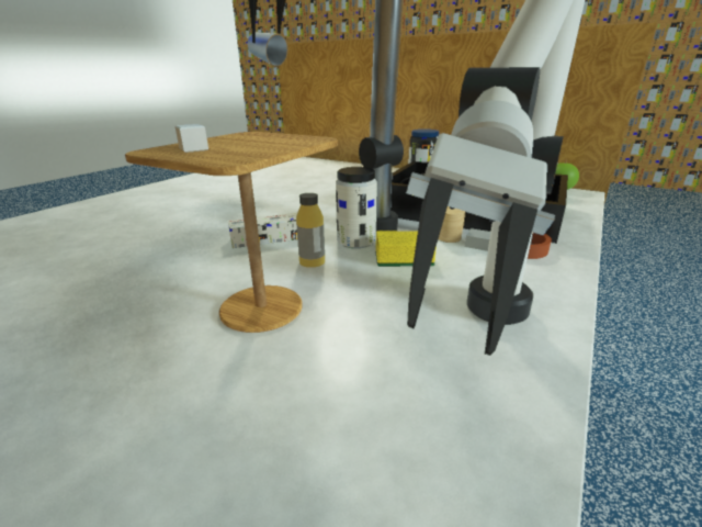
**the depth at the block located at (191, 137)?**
About 0.396 metres

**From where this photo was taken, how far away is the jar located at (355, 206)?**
About 0.676 metres

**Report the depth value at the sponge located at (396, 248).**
About 0.635 metres

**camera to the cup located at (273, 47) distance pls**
About 1.061 metres

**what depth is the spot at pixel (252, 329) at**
About 0.483 metres

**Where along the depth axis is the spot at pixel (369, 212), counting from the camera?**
About 0.689 metres

